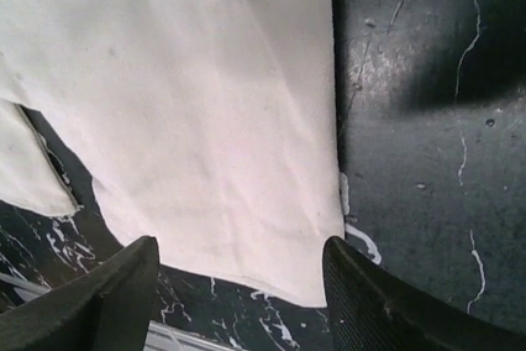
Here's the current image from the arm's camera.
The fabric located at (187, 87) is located 6.4 centimeters from the end effector's fingertips.
